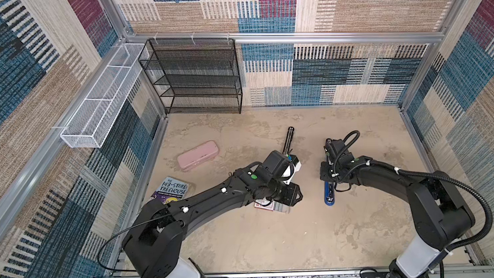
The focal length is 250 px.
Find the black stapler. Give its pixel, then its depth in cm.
(290, 130), 111.9 cm
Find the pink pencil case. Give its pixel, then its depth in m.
(187, 159), 1.018 m
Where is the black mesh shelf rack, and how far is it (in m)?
(189, 75), 1.125 m
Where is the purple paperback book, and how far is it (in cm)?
(171, 189), 93.5 cm
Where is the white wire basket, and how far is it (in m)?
(90, 124), 0.718 m
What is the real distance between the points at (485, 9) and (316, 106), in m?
0.716
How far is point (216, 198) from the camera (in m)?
0.524
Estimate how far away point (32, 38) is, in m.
0.594
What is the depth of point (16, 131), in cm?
55.1
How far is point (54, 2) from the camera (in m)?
0.658
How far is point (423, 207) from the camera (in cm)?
48.1
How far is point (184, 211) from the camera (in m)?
0.469
